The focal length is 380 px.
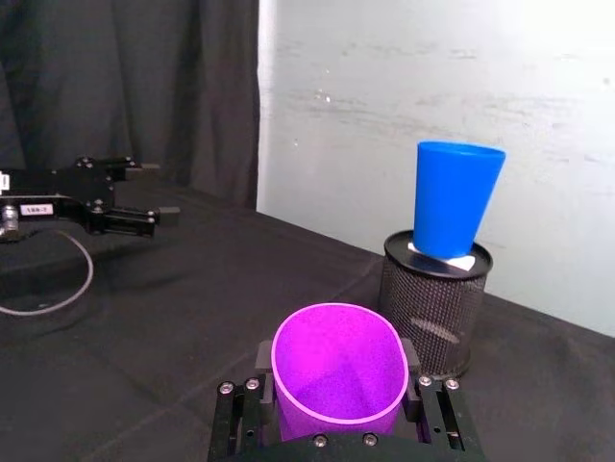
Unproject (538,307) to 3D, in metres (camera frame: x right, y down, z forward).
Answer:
(0.428, 0.140, 0.693)

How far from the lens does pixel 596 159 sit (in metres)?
0.585

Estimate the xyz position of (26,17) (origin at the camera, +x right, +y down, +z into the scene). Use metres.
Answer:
(-0.459, -0.350, 0.615)

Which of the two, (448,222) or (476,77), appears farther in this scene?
(476,77)

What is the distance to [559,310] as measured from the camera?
2.205 feet

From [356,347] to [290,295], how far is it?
0.255 meters

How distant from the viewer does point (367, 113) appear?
0.803 metres

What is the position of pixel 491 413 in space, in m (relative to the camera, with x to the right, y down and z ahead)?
(0.136, 0.134, 0.276)

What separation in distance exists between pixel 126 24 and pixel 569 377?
865mm

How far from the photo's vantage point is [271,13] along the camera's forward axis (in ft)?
2.900

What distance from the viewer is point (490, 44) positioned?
63.3cm

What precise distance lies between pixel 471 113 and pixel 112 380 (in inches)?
26.68

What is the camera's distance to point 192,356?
0.311 metres

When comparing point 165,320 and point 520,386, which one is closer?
point 520,386

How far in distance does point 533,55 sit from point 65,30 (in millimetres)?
790

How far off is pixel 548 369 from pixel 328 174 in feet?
2.145

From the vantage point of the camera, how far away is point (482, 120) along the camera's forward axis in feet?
2.200

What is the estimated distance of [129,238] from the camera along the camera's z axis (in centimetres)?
52.4

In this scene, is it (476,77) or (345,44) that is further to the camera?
(345,44)

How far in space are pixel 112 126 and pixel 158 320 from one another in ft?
1.853

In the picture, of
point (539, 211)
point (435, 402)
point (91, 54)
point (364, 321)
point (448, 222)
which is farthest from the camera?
point (91, 54)

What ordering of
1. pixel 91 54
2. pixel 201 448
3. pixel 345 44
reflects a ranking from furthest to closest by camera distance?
1. pixel 345 44
2. pixel 91 54
3. pixel 201 448

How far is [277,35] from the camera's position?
0.893 meters
